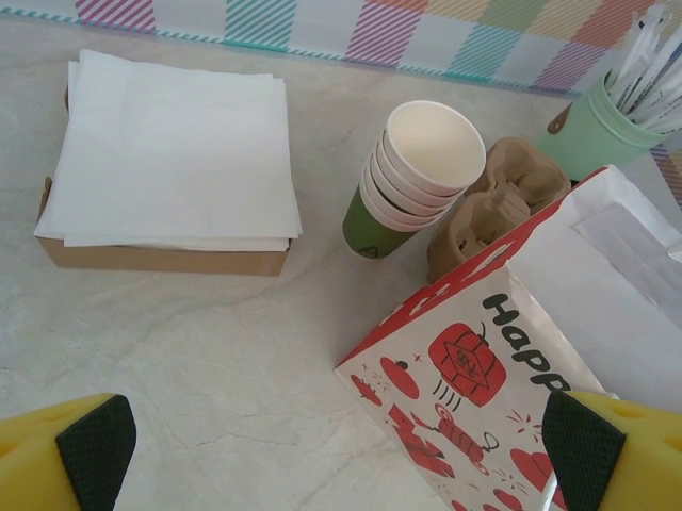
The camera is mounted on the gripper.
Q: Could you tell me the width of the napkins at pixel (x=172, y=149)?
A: 202 millimetres.
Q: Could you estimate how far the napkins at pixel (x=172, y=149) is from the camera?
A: 391 millimetres.
